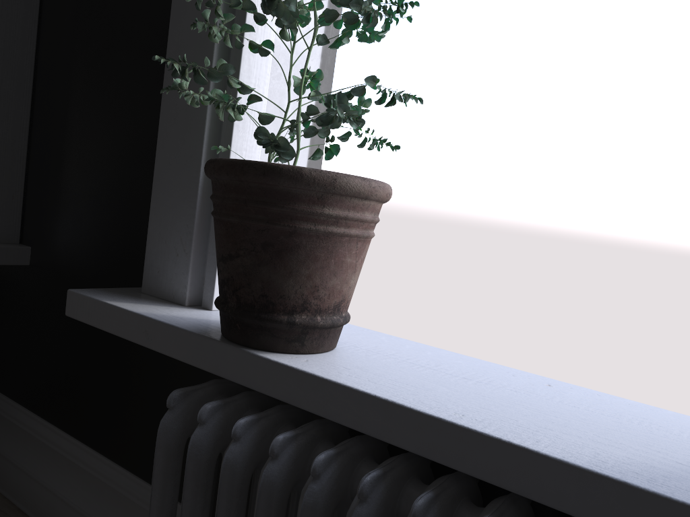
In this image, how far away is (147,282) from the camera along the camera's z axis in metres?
1.53

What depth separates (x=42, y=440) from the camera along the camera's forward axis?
81.2 inches

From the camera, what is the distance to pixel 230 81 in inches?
43.3

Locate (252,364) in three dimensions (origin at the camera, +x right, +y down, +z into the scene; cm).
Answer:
(-17, 17, 109)

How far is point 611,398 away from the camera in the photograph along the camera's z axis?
112 centimetres

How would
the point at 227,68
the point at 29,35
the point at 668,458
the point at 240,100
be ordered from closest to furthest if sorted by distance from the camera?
1. the point at 668,458
2. the point at 227,68
3. the point at 240,100
4. the point at 29,35

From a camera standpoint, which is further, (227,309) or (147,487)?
(147,487)

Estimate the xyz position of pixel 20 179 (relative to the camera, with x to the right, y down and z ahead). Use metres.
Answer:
(-1.17, -0.33, 2.16)

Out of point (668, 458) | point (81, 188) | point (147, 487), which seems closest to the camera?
point (668, 458)

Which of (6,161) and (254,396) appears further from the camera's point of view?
(6,161)

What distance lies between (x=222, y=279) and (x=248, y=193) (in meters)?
0.19

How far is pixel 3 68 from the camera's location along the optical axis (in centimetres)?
205

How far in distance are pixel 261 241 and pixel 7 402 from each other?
1707 mm

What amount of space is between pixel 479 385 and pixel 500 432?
244 millimetres

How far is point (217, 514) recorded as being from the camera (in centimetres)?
101

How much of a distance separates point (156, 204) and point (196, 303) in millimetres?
274

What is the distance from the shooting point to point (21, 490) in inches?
82.8

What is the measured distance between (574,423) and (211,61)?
109 centimetres

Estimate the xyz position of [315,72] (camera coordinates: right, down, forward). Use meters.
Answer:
(-0.06, -0.41, 1.24)

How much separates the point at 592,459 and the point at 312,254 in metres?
0.55

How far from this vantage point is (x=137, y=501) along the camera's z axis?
175cm

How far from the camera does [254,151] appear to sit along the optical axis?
1455 millimetres

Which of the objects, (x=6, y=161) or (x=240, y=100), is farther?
(x=6, y=161)
